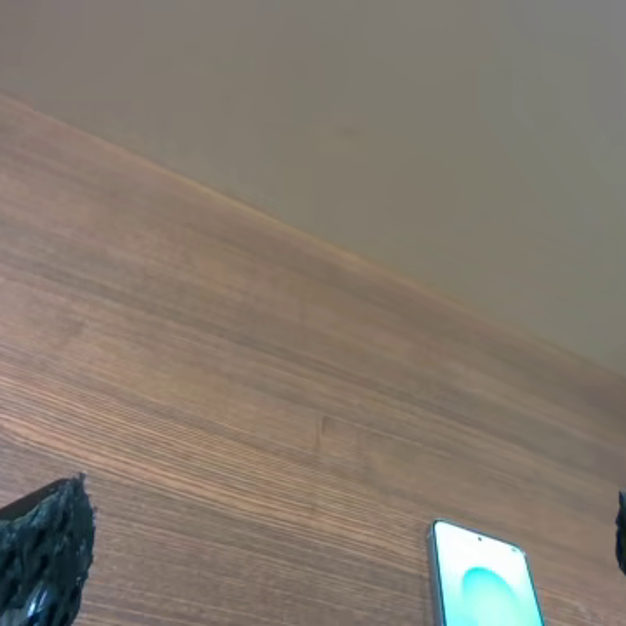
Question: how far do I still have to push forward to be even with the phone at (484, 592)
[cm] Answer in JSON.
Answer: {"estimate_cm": 14.7}

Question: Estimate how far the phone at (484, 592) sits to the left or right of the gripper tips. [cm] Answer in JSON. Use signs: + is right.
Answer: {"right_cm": 6.6}

